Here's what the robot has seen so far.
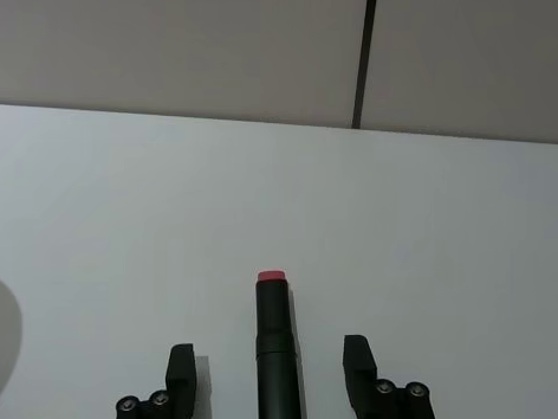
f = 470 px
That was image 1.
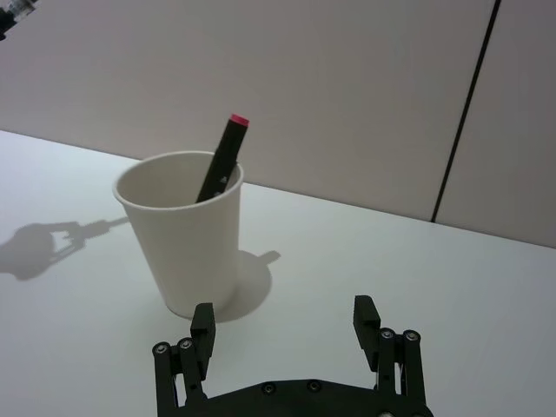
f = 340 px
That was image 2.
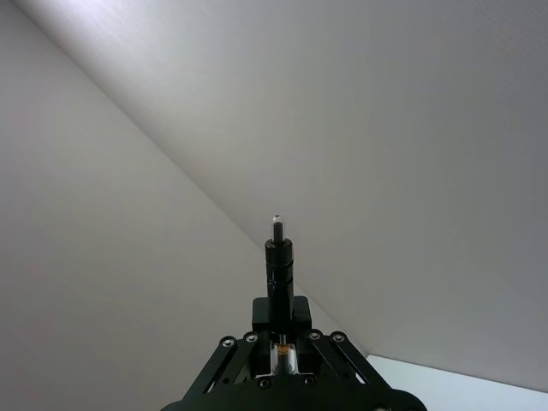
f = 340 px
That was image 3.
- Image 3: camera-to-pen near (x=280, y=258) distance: 5.8 inches
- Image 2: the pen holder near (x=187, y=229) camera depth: 9.3 inches
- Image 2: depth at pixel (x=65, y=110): 21.7 inches
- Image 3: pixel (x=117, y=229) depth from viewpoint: 32.6 inches
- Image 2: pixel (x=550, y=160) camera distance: 12.6 inches
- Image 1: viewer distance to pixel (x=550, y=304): 8.2 inches
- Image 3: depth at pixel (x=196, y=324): 31.9 inches
